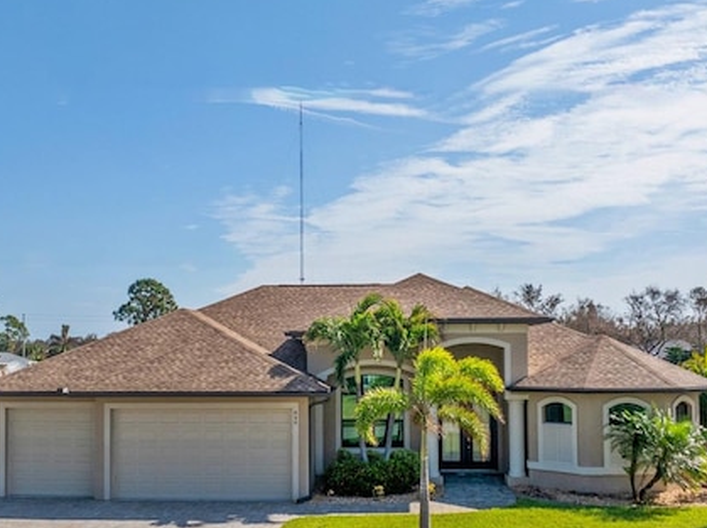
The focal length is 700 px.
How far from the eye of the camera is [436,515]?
14.3m

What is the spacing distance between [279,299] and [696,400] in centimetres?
1259

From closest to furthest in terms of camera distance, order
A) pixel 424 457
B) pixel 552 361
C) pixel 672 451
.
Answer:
pixel 424 457, pixel 672 451, pixel 552 361

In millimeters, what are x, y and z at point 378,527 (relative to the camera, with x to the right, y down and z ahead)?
(482, 5067, 13268)

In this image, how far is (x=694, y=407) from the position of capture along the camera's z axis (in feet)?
58.3

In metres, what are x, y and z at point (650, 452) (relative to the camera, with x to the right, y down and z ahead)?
(6.48, 4.15, 15.41)

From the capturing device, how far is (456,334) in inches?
731

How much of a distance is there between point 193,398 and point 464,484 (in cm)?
742

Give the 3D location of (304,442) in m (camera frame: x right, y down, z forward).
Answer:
(-1.16, 4.24, 16.35)

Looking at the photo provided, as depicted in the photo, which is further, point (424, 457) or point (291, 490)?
point (291, 490)

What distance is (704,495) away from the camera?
16.5 m

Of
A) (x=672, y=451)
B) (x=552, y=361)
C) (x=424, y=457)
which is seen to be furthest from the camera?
(x=552, y=361)

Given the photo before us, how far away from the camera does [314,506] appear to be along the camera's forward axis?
15.5 meters

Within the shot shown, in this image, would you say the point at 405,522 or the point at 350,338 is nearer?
the point at 405,522

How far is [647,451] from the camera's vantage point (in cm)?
1544

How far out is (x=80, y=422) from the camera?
16.6 metres

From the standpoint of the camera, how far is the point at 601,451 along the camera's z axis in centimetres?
1671

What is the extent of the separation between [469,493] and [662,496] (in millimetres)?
4422

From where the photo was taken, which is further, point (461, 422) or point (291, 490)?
point (291, 490)

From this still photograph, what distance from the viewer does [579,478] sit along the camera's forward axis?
16784mm

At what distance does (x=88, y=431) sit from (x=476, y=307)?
10487 millimetres

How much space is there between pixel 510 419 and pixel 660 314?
40515mm

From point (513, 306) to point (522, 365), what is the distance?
1.77m
